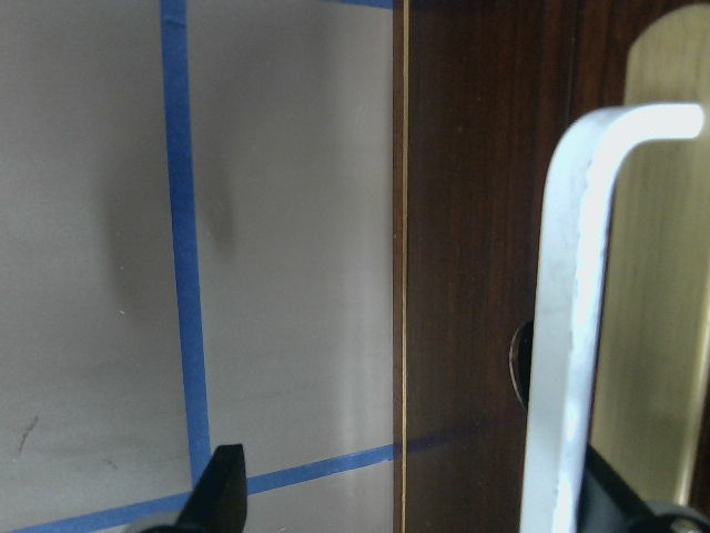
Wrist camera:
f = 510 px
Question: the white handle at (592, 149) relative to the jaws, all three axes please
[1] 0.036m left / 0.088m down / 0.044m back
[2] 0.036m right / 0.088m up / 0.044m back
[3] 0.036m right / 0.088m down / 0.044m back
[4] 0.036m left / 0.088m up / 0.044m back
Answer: 2

